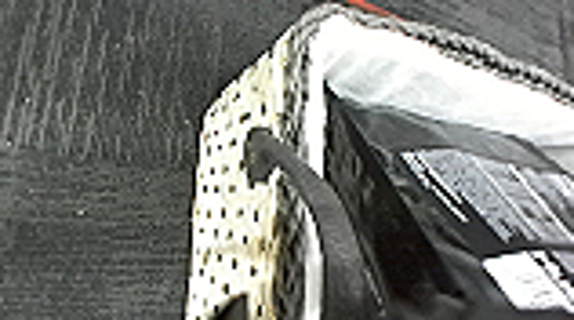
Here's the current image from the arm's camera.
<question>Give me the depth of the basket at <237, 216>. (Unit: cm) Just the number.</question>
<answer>19.7</answer>
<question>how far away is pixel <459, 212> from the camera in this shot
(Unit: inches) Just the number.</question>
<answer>6.6</answer>
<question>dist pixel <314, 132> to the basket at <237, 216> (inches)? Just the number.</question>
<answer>3.2</answer>
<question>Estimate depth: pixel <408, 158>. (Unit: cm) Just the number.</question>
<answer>19.5</answer>
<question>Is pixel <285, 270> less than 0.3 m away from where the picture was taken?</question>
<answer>yes</answer>
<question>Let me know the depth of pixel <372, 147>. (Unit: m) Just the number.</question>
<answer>0.189</answer>
